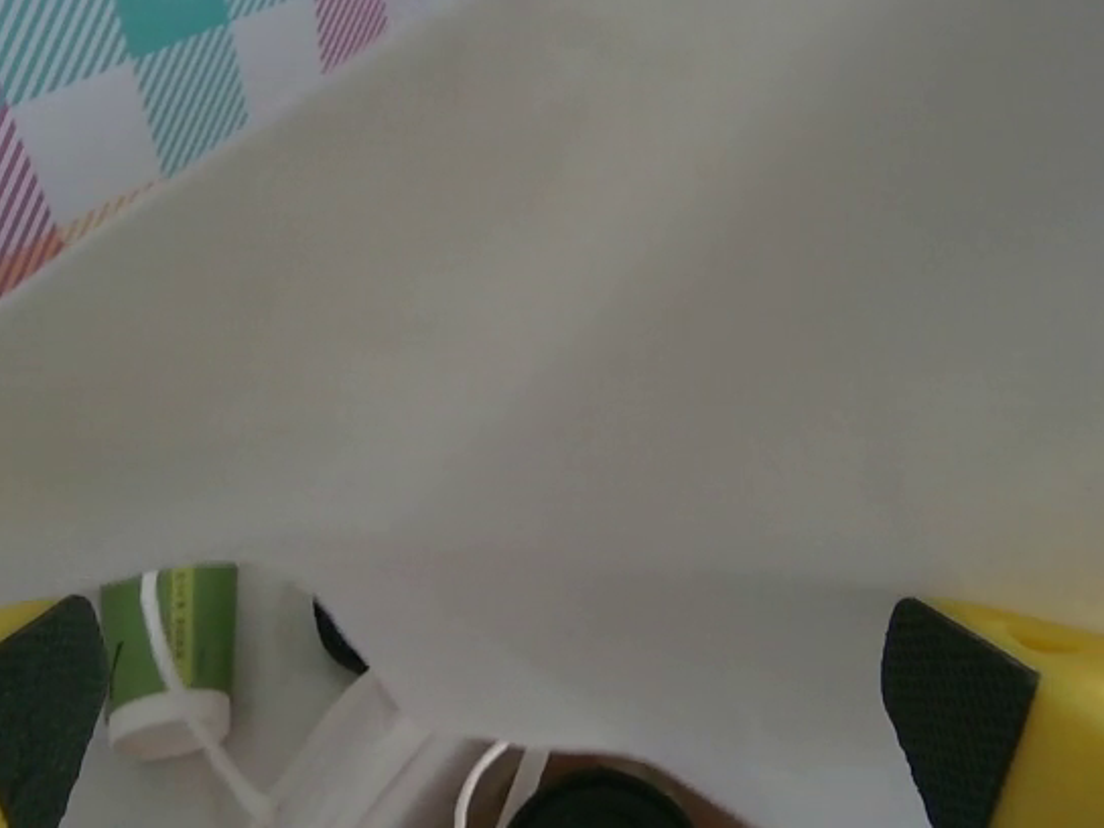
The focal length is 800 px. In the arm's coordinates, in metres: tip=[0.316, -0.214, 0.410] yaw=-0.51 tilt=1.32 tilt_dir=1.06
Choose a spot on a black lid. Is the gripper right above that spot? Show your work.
Black lid: at (601, 796)
Spot straight below the gripper: below the image
Gap right in the image ≈ 0.050 m
Gap up in the image ≈ 0.078 m
Image right, in the arm's axes = (cos(yaw), sin(yaw)) = (cos(-0.51), sin(-0.51)) = (0.873, -0.488)
Image up, in the arm's axes = (-sin(yaw), cos(yaw)) = (0.488, 0.873)
Move = gap right × image right + gap up × image up = 0.050 × (0.873, -0.488) + 0.078 × (0.488, 0.873) = (0.082, 0.044) m
Target = tip + move = (0.316, -0.214) + (0.082, 0.044) = (0.398, -0.170) m
Length of the move = √(0.082² + 0.044²) = 0.093 m
Lined up (within 0.02 m)? 0.093 ≥ 0.02, so no
